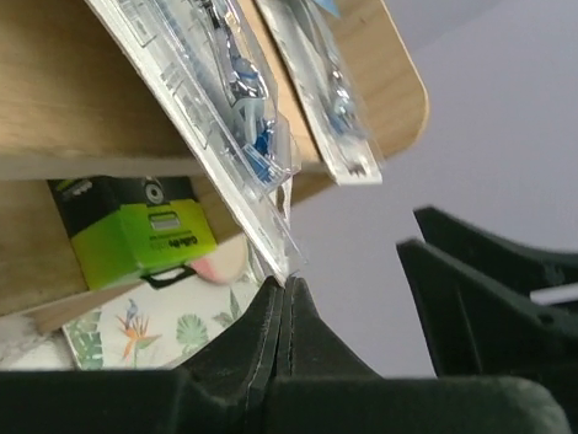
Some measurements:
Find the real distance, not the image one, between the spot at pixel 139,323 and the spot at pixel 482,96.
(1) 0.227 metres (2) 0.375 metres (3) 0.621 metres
(3)
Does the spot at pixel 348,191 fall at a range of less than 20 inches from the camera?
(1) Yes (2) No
(2)
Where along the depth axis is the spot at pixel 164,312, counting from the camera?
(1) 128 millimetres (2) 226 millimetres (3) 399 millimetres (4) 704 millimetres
(4)
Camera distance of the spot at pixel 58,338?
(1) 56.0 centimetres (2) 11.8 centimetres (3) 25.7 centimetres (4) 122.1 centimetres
(1)
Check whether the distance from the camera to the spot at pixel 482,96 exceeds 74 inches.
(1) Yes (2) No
(2)
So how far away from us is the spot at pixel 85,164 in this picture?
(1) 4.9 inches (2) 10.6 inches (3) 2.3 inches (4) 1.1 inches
(1)
